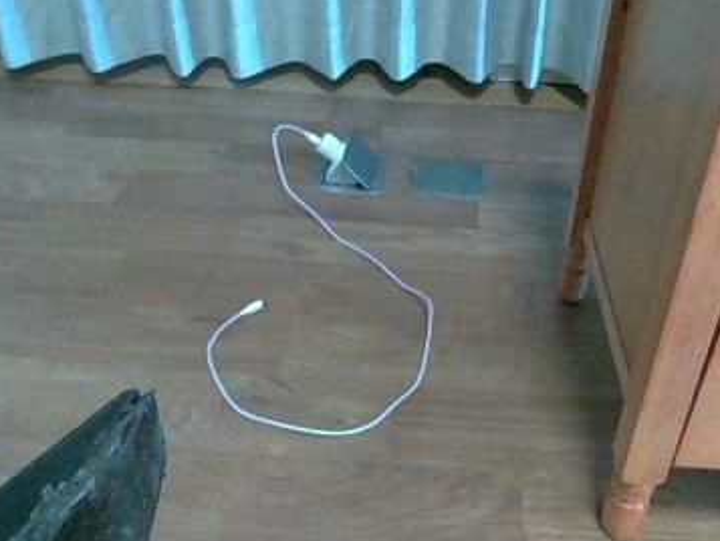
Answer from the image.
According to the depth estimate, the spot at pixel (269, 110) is 149 cm from the camera.
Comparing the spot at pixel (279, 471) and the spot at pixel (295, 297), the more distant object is the spot at pixel (295, 297).
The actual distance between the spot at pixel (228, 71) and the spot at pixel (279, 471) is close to 104 cm.
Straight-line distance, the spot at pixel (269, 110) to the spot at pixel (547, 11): 54 cm.
